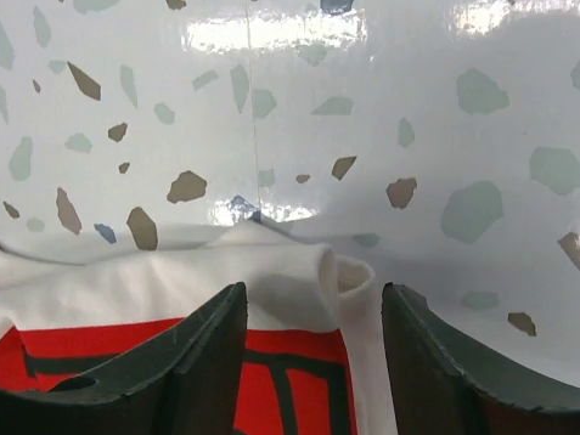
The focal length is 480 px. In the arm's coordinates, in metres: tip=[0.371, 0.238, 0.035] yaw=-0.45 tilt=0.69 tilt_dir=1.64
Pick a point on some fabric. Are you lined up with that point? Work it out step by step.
Fabric: pixel (20, 322)
Spot straight below the gripper: (312, 297)
Gap right in the image ≈ -0.114 m
Gap up in the image ≈ -0.023 m
Image right, in the arm's axes = (cos(yaw), sin(yaw)) = (cos(-0.45), sin(-0.45)) = (0.900, -0.435)
Image up, in the arm's axes = (-sin(yaw), cos(yaw)) = (0.435, 0.900)
Move = gap right · image right + gap up · image up = -0.114 · (0.900, -0.435) + (-0.023) · (0.435, 0.900) = (-0.113, 0.029) m
Target = tip + move = (0.371, 0.238) + (-0.113, 0.029) = (0.258, 0.267) m
Distance to move = √((-0.113)² + 0.029²) = 0.117 m
Lined up (within 0.02 m)? 0.117 ≥ 0.02, so no
